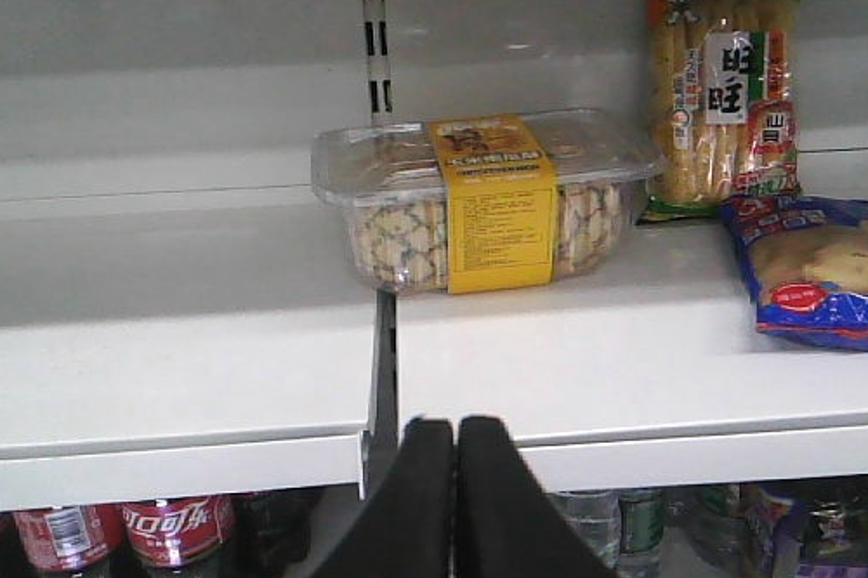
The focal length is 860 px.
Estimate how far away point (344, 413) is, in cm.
48.5
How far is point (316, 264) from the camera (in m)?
0.666
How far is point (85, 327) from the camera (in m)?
0.593
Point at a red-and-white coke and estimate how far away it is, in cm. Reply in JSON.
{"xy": [181, 537], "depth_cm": 64.2}
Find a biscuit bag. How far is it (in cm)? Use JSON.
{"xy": [717, 23], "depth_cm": 67.3}
